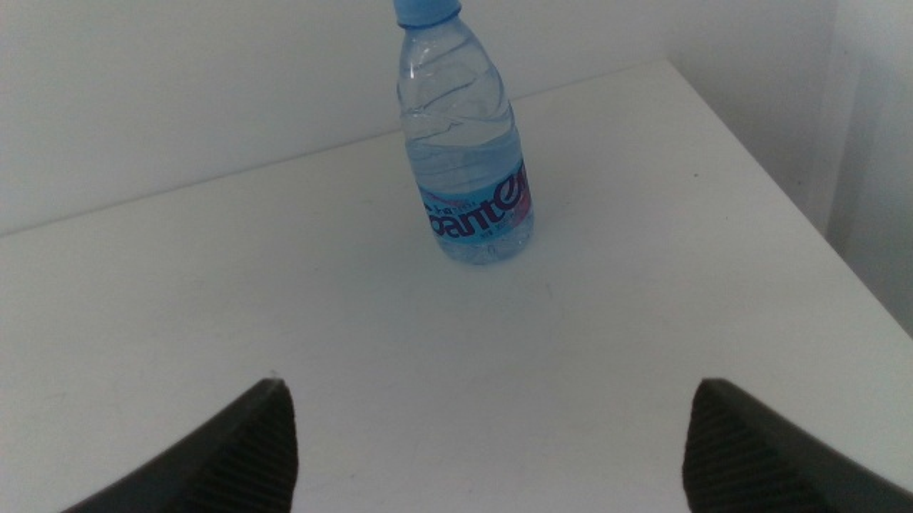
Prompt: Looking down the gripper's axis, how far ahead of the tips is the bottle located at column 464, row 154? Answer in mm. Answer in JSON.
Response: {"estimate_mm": 240}

